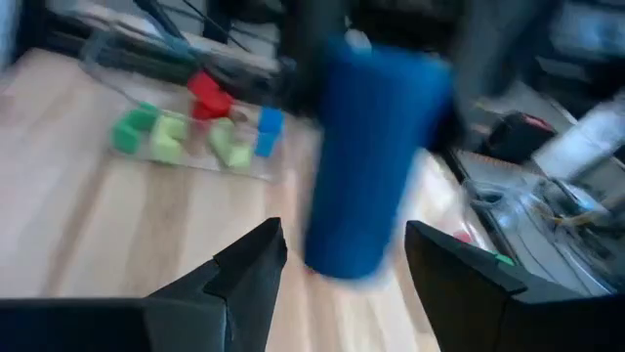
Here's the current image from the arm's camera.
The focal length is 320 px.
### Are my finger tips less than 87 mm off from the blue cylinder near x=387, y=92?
yep

